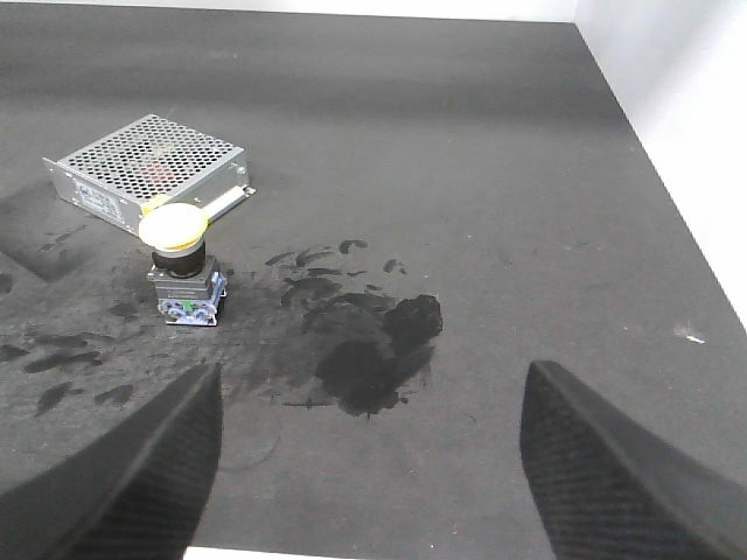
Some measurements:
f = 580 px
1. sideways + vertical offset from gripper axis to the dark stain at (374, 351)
right 0.003 m / down 0.114 m
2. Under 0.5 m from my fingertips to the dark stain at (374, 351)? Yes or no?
yes
